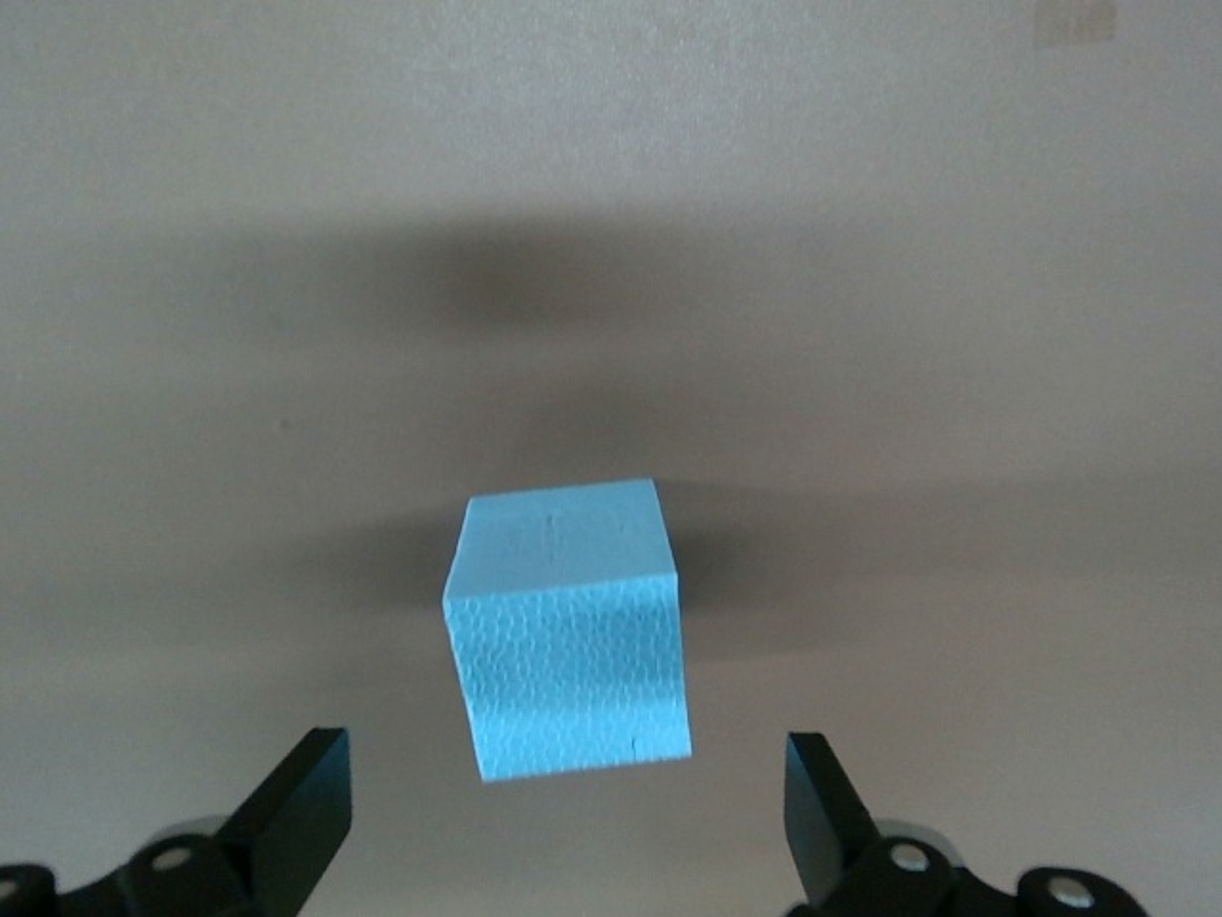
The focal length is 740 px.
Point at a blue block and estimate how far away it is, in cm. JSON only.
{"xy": [562, 591], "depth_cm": 18.5}
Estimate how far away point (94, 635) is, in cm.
25.1
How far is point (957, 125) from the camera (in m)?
0.201
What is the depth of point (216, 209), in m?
0.199
